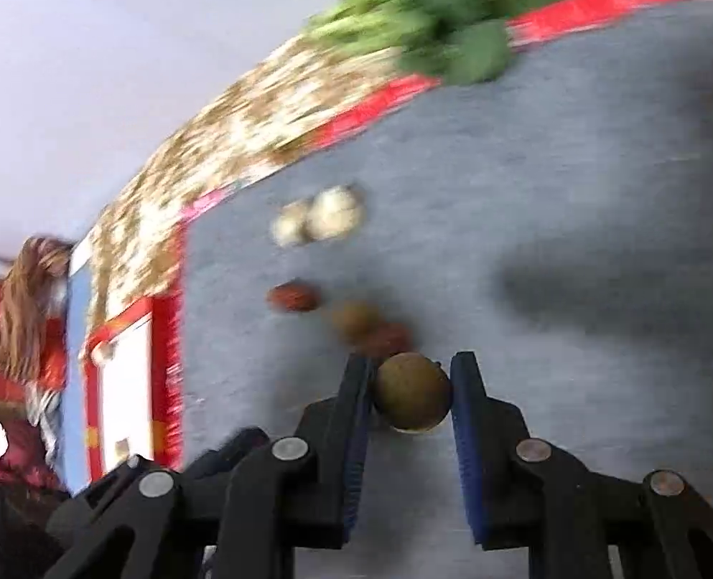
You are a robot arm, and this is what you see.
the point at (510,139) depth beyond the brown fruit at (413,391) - 2.7 inches
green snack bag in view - No
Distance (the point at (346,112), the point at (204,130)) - 8.0 inches
